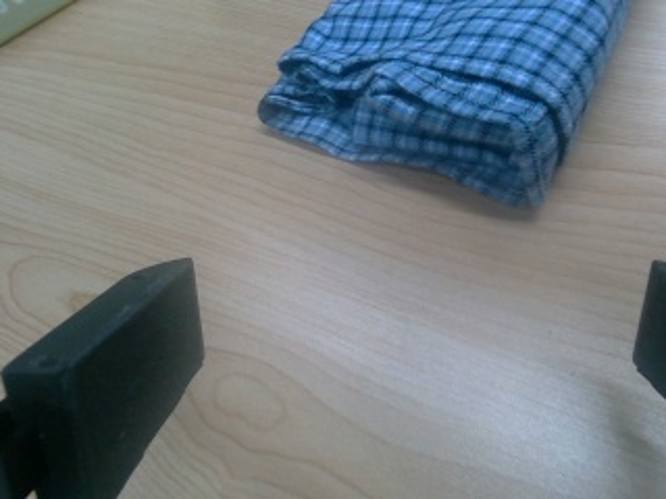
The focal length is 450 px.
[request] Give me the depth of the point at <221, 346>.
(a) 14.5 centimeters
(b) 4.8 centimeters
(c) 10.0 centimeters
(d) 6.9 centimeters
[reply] a
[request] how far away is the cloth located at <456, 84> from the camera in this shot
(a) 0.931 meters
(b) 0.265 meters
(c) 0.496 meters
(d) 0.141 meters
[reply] d
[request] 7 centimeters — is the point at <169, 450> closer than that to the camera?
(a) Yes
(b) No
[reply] b
